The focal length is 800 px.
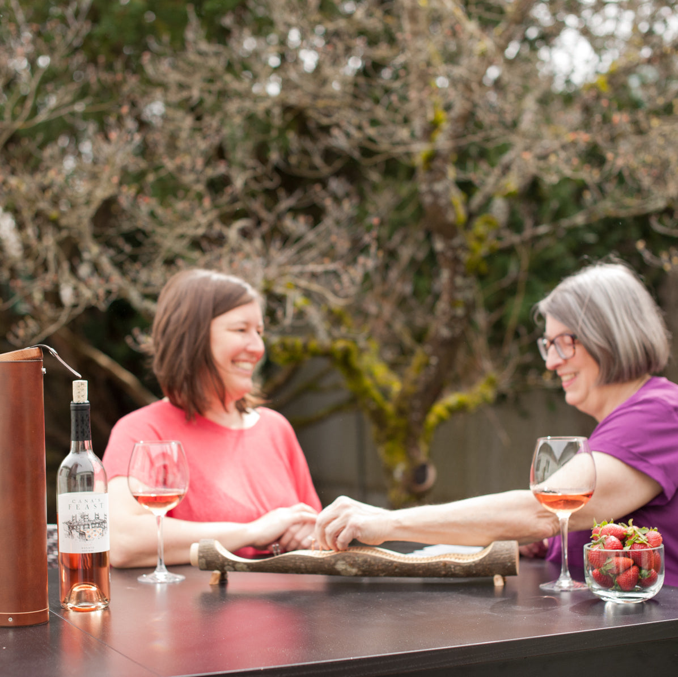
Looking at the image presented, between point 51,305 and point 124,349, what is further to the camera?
point 124,349

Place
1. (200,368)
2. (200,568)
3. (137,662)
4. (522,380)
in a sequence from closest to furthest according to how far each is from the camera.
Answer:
(137,662) → (200,568) → (200,368) → (522,380)

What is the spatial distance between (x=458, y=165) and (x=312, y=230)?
1901mm

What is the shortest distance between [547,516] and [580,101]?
13.9ft

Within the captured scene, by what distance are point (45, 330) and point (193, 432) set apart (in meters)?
2.89

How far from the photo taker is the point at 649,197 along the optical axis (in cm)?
496

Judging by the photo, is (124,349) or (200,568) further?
(124,349)

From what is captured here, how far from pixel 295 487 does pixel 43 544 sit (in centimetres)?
118

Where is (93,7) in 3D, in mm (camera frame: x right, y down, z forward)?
(-1803, -2431, 5895)

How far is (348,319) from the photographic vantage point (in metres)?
5.47

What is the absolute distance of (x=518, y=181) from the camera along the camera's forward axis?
204 inches

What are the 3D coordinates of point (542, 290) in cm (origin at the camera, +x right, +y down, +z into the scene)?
(163, -38, 643)

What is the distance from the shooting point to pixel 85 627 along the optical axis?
1.24 m

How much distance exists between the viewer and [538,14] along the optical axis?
554 centimetres

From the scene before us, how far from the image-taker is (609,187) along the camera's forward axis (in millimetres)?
5172

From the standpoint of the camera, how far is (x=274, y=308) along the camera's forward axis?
17.2 feet

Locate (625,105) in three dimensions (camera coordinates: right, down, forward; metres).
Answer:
(2.17, -1.76, 6.07)

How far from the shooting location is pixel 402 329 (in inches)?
257

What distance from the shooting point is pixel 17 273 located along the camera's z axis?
16.7 ft

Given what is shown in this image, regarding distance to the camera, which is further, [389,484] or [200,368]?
[389,484]

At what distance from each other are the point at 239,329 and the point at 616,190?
153 inches

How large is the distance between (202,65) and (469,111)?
1.78 meters

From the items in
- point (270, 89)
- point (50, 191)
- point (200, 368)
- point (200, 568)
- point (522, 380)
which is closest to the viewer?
point (200, 568)
